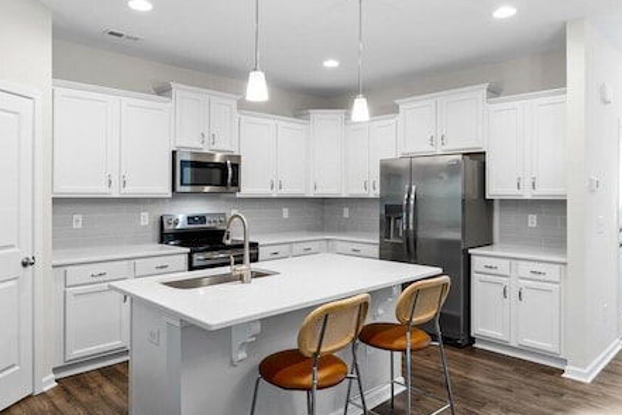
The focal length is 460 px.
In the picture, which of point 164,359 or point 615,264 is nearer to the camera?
point 164,359

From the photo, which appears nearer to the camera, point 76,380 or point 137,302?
point 137,302

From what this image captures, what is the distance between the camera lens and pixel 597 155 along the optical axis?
3.75 meters

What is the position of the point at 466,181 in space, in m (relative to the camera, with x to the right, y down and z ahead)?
(1.42, -0.24, 4.22)

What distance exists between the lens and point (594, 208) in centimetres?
372

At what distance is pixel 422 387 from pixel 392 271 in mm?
1035

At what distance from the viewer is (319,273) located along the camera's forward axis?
2.88 metres

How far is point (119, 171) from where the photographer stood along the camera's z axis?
3.96 m

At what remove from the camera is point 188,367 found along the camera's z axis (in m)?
2.12

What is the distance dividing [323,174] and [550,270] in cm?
277

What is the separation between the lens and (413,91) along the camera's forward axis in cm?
543

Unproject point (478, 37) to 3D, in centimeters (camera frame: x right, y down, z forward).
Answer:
(143, -145, 387)

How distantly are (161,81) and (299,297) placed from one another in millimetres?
3232

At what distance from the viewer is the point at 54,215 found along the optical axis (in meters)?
3.87

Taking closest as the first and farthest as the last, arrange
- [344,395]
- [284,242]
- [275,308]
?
1. [275,308]
2. [344,395]
3. [284,242]

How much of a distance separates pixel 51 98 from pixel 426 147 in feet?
11.4

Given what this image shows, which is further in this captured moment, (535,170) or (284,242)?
(284,242)

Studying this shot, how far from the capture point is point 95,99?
12.4 ft

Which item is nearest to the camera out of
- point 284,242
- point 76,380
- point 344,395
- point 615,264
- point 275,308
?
point 275,308

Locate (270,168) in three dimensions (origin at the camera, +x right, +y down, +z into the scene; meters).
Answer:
(-0.48, -0.45, 5.27)

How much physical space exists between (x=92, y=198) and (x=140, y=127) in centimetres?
76

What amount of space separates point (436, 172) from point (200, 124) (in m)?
2.36

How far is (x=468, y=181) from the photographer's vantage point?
4.26m
